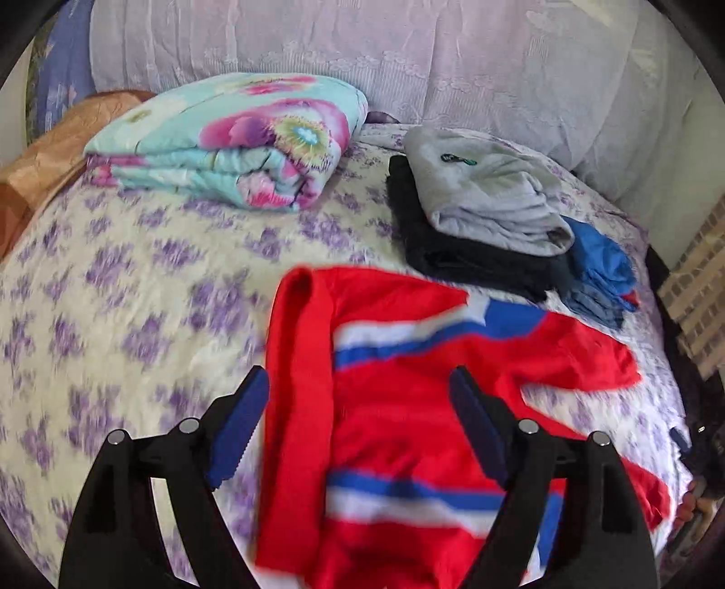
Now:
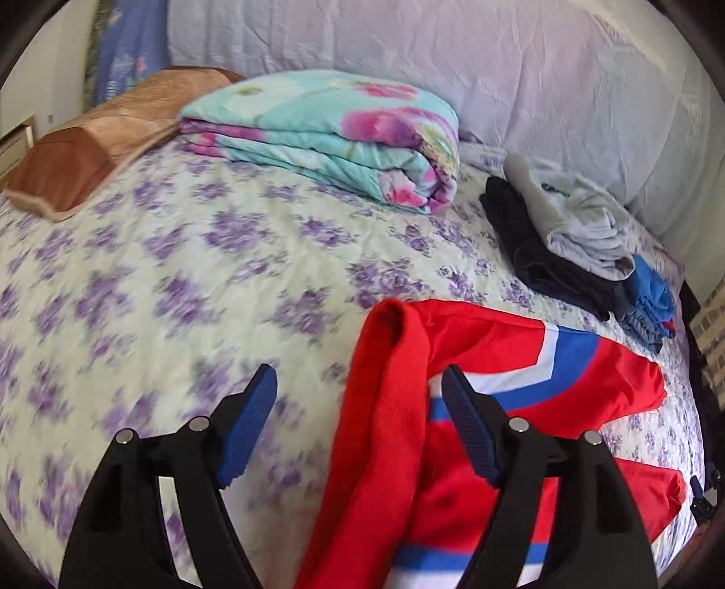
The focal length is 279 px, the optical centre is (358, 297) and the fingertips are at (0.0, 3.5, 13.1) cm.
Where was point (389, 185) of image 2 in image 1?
[246, 190]
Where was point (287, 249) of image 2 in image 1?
[140, 278]
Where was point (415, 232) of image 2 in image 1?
[271, 236]
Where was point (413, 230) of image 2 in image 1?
[269, 234]
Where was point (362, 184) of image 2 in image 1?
[224, 194]
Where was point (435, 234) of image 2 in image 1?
[296, 234]
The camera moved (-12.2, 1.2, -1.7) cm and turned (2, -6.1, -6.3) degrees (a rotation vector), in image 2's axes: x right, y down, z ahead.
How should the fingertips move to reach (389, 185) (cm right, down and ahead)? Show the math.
Match in image 1: (246, 190)
Lens distortion: too large to triangulate
Depth by eye ≈ 32.3 cm
Right of the camera ≈ 3.7 cm
Down from the camera ≈ -13.9 cm
From the fingertips = (right, down, depth) - fingertips = (3.7, -13.9, 32.3) - (0.0, 3.5, 13.1) = (3.7, -17.4, 19.2) cm
If I closed now, would that point be between the fingertips? no
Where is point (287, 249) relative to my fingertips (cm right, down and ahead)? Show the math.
Match in image 1: (140, 278)
Lens distortion: too large to triangulate
Depth by eye ≈ 25.3 cm
Right of the camera ≈ -6.7 cm
Down from the camera ≈ -4.6 cm
From the fingertips = (right, down, depth) - fingertips = (-6.7, -4.6, 25.3) - (0.0, 3.5, 13.1) = (-6.7, -8.1, 12.2) cm
If I closed now, would that point be between the fingertips? no
